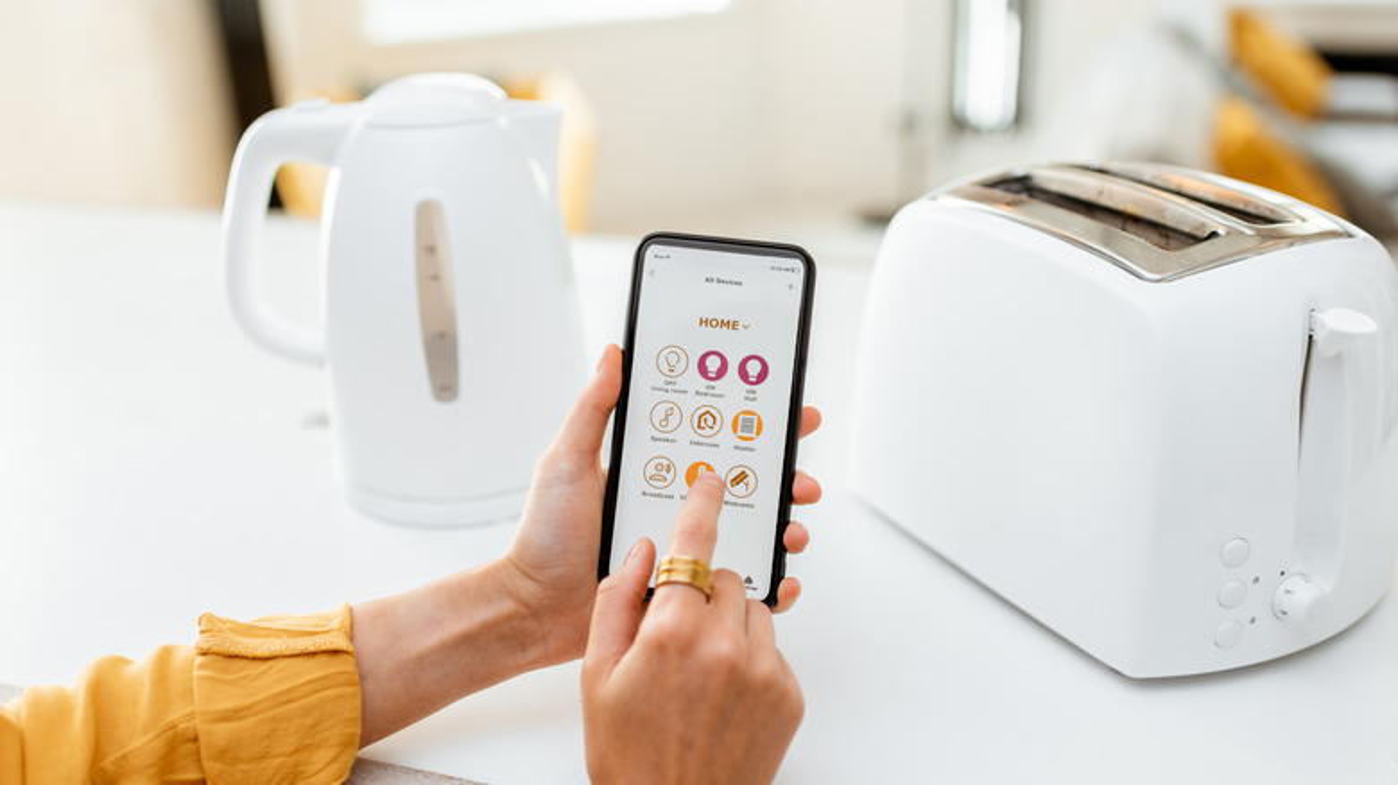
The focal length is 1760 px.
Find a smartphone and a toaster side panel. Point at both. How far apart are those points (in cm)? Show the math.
Smartphone: at (710, 398), depth ≈ 75.2 cm
Toaster side panel: at (1013, 418), depth ≈ 77.5 cm
Offset across the image ≈ 13.3 cm
Depth offset = 77.5 − 75.2 = 2.3 cm
Distance = √(offset across the image² + depth offset²) = √(13.3² + 2.3²) = 13.5 cm
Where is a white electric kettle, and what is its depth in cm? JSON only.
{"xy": [423, 289], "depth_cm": 84.2}
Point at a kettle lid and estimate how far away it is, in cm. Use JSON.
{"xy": [434, 101], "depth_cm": 83.8}
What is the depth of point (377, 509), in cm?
88.8
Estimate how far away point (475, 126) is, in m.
0.836
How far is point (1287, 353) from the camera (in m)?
0.718
